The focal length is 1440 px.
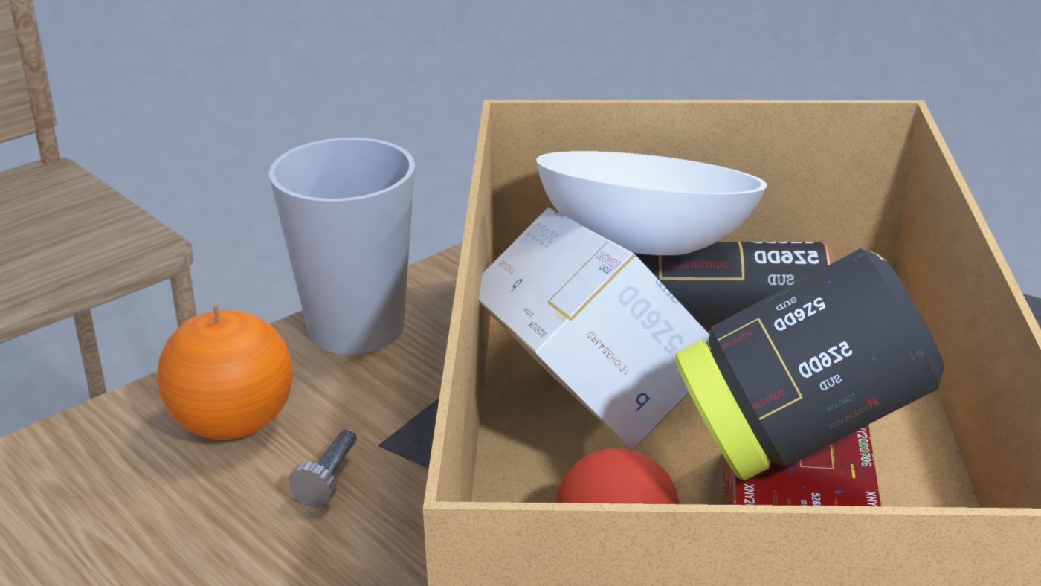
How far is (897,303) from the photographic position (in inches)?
22.28

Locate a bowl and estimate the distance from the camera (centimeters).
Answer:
[647,208], 72.9 centimeters

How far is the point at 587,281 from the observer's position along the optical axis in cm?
68.0

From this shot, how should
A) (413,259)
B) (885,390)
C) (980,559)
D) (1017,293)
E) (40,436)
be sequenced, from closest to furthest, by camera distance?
(980,559) → (885,390) → (1017,293) → (40,436) → (413,259)

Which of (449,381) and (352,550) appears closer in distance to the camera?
(449,381)

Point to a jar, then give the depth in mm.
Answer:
[811, 364], 570 mm

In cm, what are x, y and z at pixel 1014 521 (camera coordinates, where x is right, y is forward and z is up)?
(18.1, 52.5, -8.4)

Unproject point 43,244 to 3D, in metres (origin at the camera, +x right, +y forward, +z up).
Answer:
(-0.651, 1.961, 0.066)

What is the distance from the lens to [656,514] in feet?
1.74

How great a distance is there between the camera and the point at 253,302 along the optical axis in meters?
2.71

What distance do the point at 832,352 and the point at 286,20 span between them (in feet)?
11.89

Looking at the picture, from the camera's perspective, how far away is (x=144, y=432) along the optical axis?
2.560 feet

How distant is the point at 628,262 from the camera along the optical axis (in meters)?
0.67

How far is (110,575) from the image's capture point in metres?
0.68

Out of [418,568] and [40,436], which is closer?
[418,568]

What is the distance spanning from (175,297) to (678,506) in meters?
1.53

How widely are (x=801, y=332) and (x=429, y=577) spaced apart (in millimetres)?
176

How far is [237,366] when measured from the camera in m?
0.74

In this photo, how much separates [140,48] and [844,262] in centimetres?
352.0
